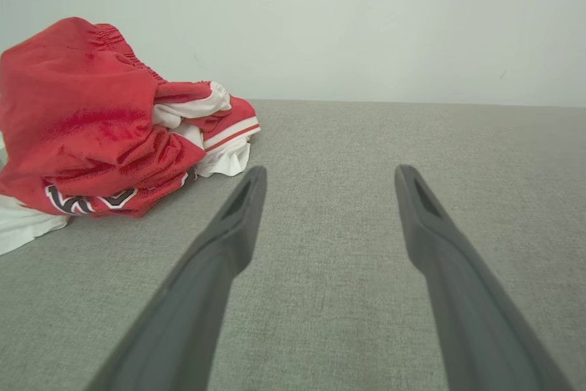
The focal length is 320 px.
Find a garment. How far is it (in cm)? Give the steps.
Position in the image: (95, 126)
Edges: (47, 28), (102, 214)
Size in the image = sqrt((102 - 47)^2 + (214 - 28)^2) = 194 px
Actual size ≈ 14.9 cm
Depth = focal length * actual size / size in the image = 320 * 14.9 / 194 = 24.6 cm
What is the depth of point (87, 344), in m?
0.188
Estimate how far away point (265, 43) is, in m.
0.606
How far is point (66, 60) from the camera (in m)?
0.230
